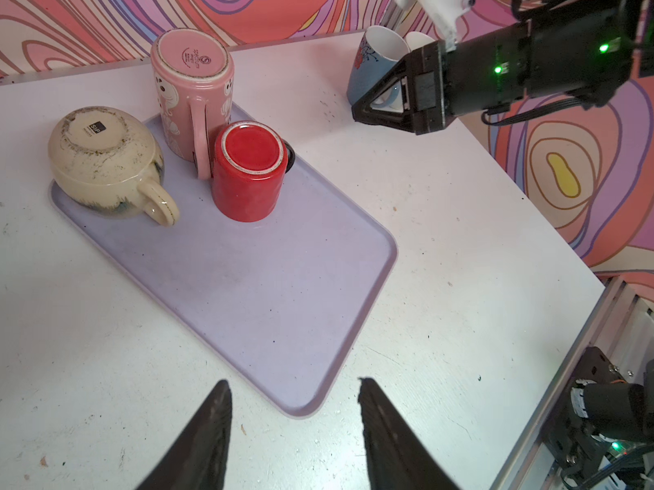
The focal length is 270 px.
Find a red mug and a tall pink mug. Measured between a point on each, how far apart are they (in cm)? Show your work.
Red mug: pixel (247, 170), depth ≈ 29.4 cm
Tall pink mug: pixel (192, 92), depth ≈ 28.6 cm
Offset in the image plane ≈ 9.3 cm
Depth offset = 29.4 - 28.6 = 0.8 cm
Straight-line distance = √(offset in the image plane² + depth offset²) = √(9.3² + 0.8²) = 9.3 cm
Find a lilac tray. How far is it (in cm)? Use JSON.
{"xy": [262, 305], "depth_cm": 32.5}
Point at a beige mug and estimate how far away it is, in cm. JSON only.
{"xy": [104, 162], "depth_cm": 25.3}
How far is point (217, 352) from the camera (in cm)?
28.7
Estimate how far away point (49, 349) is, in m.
0.258
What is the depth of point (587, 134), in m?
0.501
